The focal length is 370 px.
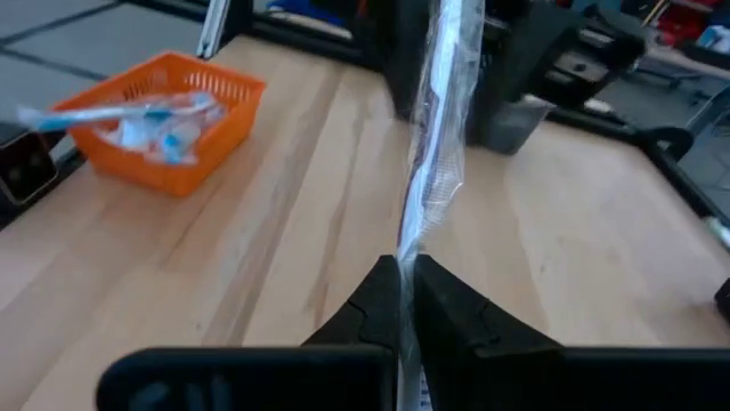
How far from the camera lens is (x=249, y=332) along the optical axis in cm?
24.2

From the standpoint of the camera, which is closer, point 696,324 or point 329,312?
point 329,312

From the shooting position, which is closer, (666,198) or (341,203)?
(341,203)

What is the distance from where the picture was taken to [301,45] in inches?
23.76

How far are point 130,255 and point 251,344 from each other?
0.368 ft

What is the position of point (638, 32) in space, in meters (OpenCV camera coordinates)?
(0.131, -0.084, 0.175)

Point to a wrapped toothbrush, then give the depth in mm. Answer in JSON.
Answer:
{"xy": [439, 150], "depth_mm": 124}

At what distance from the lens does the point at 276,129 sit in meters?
0.42

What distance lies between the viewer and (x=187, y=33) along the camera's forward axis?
0.57 meters

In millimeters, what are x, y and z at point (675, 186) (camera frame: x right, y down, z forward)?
(477, -31, 560)

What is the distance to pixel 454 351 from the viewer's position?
6.4 cm

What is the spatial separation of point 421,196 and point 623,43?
14.3 cm

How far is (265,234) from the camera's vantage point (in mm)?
306

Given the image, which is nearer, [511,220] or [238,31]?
[511,220]

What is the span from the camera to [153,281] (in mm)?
252

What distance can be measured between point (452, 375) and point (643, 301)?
1.293ft

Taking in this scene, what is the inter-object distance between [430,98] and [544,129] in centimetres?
56.6

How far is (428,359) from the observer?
0.266ft
